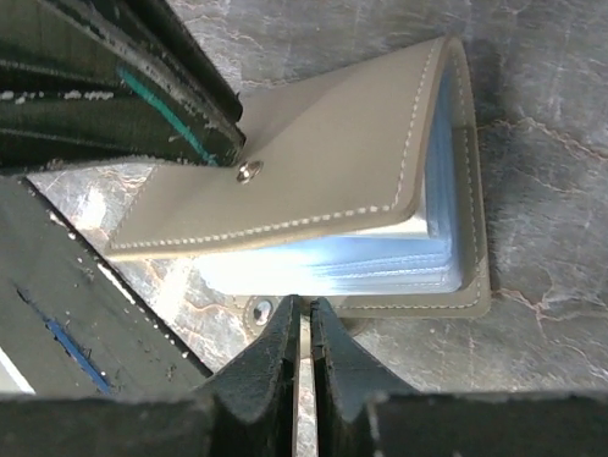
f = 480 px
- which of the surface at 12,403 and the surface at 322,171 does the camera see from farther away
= surface at 322,171
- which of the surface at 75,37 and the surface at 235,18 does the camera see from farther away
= surface at 235,18
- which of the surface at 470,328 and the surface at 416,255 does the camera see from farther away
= surface at 470,328
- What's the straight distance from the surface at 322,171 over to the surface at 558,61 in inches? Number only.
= 3.0
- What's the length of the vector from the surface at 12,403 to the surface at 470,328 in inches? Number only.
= 5.7
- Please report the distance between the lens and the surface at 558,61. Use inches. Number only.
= 5.3
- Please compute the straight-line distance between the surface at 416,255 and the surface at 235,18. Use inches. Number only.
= 4.8
